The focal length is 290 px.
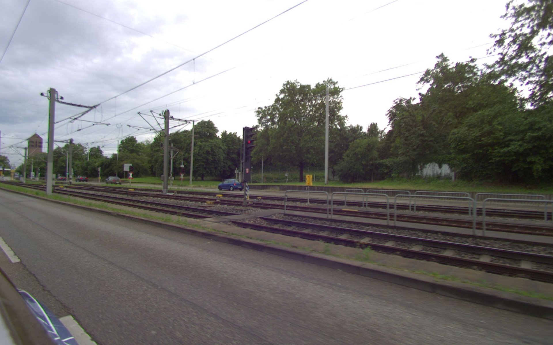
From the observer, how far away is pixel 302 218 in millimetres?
10690

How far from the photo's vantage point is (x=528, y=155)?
1928 centimetres

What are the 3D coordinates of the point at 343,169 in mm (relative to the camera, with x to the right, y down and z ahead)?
(7841, -256, 31580)

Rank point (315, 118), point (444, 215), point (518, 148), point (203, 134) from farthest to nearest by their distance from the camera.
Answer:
point (203, 134), point (315, 118), point (518, 148), point (444, 215)

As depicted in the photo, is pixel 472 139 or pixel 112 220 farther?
pixel 472 139

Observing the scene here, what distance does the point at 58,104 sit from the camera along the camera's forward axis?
21.7 m

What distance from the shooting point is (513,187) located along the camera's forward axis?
2038 cm

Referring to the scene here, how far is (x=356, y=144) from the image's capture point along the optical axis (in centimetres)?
3243

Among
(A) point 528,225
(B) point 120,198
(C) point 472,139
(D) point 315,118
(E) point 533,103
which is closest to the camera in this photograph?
(A) point 528,225

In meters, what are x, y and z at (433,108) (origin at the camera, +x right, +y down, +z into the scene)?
(15.79, -5.99, 28.20)

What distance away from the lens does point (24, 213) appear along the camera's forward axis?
38.4 ft

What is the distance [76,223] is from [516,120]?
2679 centimetres

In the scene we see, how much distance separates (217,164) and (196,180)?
6449mm

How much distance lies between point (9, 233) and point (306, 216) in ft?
28.5

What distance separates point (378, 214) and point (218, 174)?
2455 inches

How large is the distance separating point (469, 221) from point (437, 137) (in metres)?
19.8

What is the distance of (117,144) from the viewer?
7738 centimetres

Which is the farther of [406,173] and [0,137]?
[0,137]

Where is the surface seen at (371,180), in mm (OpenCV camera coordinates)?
(11533, 1013, 33422)

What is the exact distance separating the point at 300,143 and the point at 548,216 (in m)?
29.7

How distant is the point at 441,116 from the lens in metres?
29.3

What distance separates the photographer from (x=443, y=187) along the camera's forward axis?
75.5 ft

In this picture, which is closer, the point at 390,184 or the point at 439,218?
the point at 439,218
